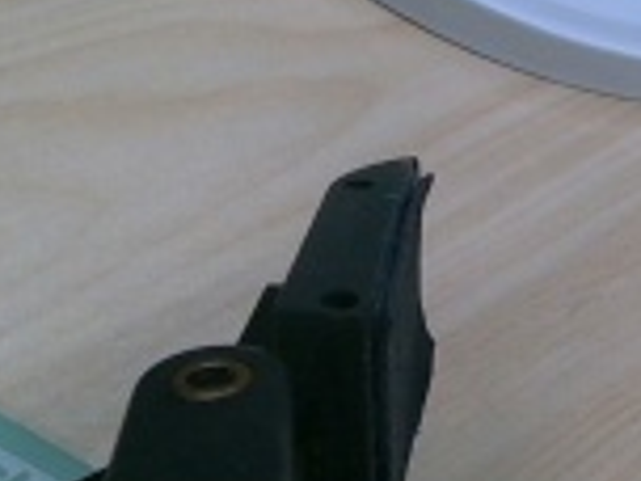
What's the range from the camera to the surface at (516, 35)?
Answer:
18.7 cm.
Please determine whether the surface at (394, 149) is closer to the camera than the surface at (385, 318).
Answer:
No.
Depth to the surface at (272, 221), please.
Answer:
16.3 cm.
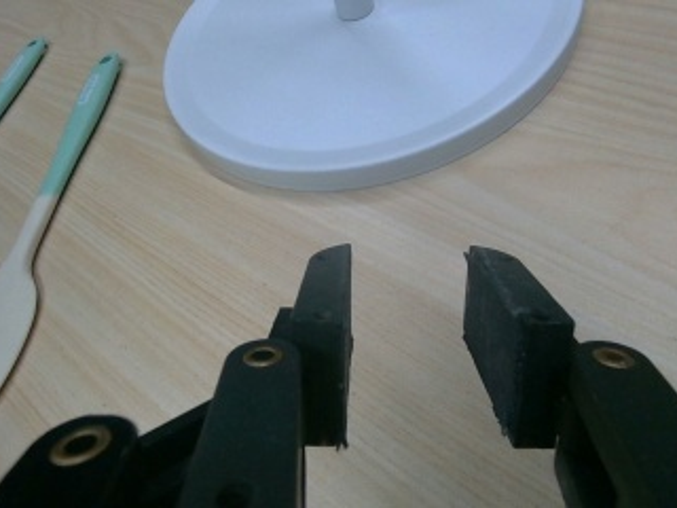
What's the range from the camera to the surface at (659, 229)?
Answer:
14.3 cm.
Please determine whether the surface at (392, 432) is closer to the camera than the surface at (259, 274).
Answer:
Yes.
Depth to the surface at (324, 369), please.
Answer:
7.1 cm.
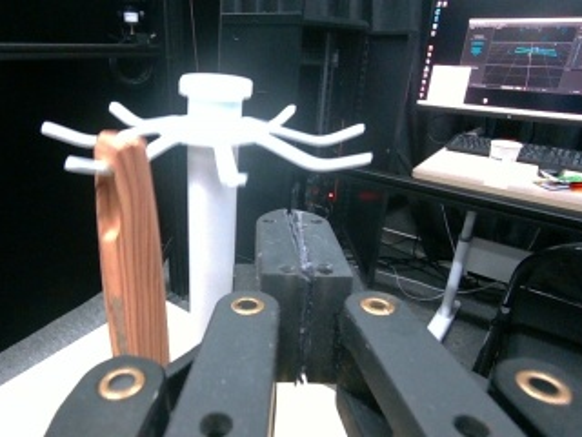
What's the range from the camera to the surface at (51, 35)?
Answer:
108.1 cm.
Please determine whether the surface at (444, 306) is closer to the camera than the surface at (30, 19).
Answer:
No.
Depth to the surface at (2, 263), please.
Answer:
114.1 cm.
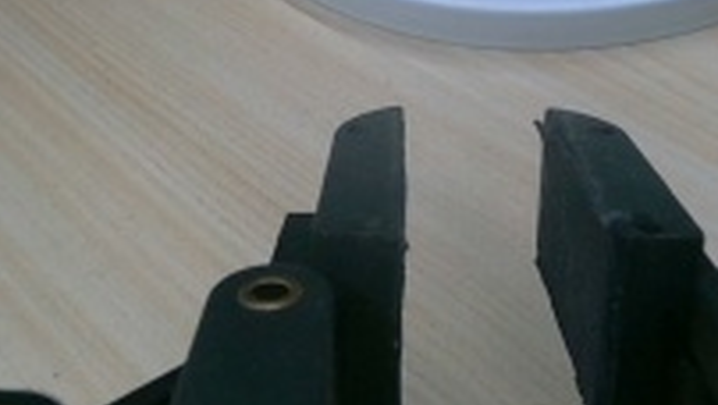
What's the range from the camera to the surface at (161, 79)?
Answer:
19.2 cm.
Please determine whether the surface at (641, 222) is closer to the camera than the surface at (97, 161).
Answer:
Yes.
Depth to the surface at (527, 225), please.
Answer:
15.4 cm.
